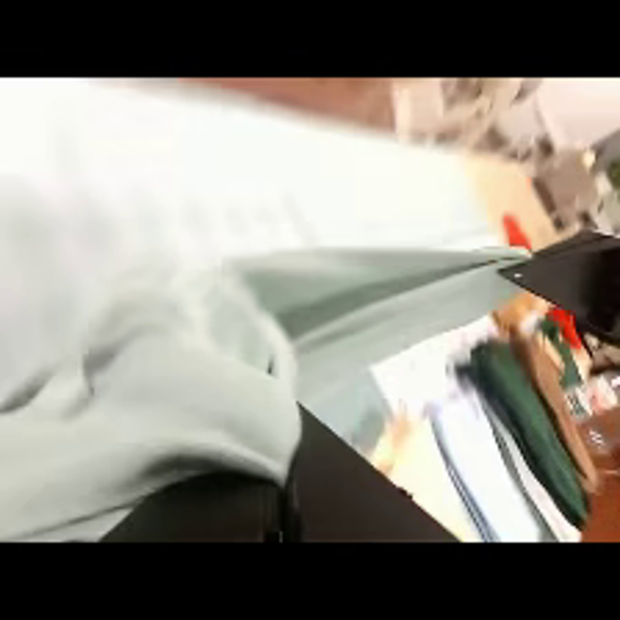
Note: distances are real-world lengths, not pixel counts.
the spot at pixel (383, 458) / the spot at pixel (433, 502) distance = 4.2 inches
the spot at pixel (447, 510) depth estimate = 36.0 inches
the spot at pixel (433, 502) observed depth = 35.3 inches
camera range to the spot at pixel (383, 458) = 33.7 inches
